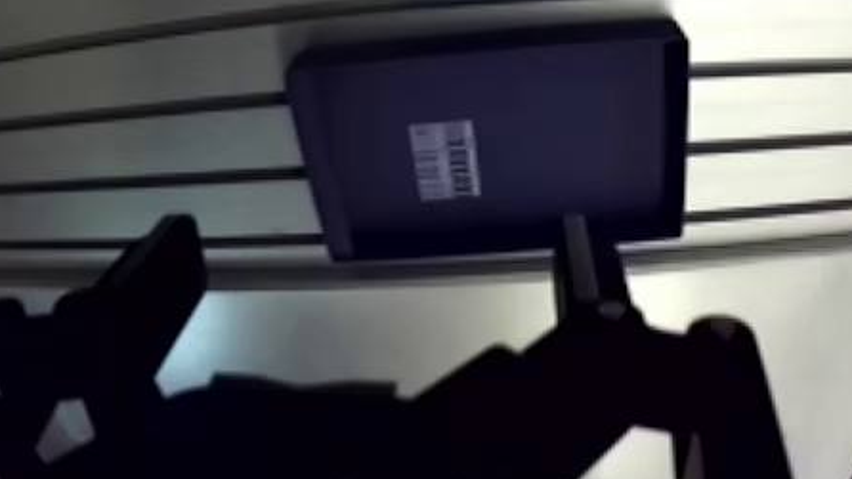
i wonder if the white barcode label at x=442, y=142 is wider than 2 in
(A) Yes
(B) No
B
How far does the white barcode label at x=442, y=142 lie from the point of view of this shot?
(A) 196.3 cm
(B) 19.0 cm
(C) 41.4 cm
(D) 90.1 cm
C
